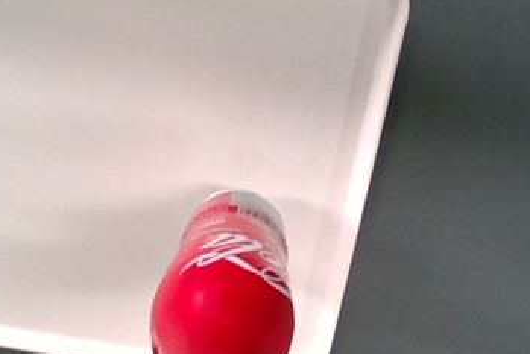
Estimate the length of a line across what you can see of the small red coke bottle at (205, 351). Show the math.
Real span: about 4.0 cm
Edges: (153, 351), (287, 352)
Span in the image = sqrt((287 - 153)^2 + (352 - 351)^2) = 134 px
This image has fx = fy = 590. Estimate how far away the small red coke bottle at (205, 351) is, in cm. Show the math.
Depth = focal length * real span / span in the image = 590 * 4.0 / 134 = 17.6 cm
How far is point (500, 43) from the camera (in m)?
0.328
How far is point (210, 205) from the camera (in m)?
0.259
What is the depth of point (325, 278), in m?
0.354
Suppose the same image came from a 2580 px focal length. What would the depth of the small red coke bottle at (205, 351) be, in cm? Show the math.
Depth = focal length * real span / span in the image = 2580 * 4.0 / 134 = 77.0 cm
